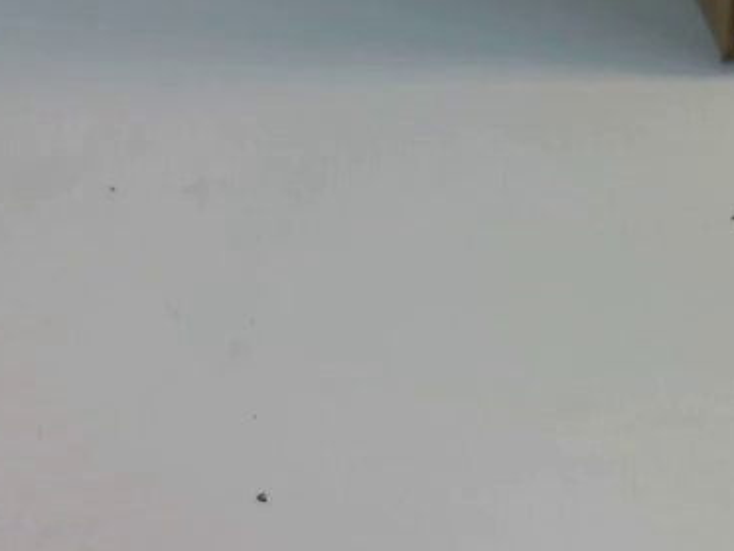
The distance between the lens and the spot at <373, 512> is 290 millimeters.
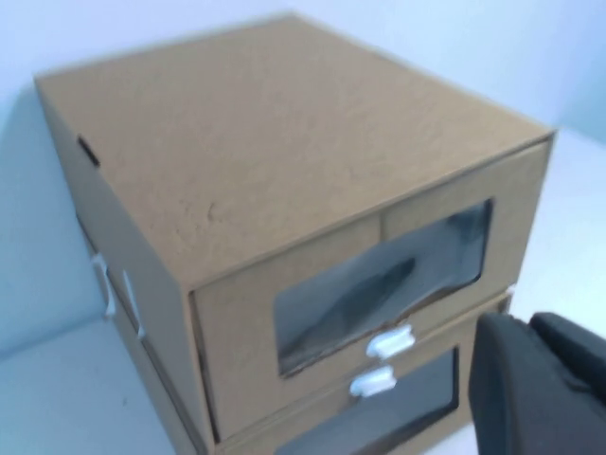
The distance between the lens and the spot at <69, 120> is 437 millimeters.
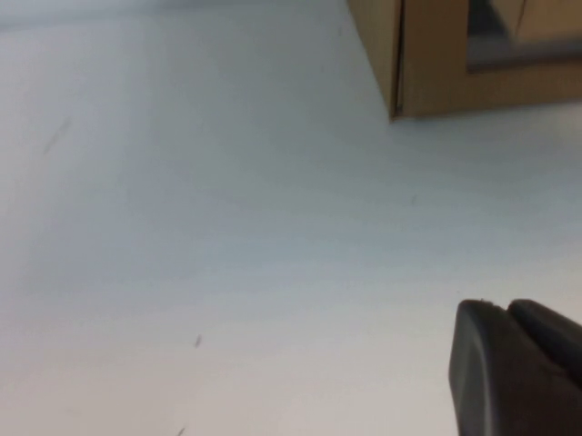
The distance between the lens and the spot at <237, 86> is 519 millimeters.
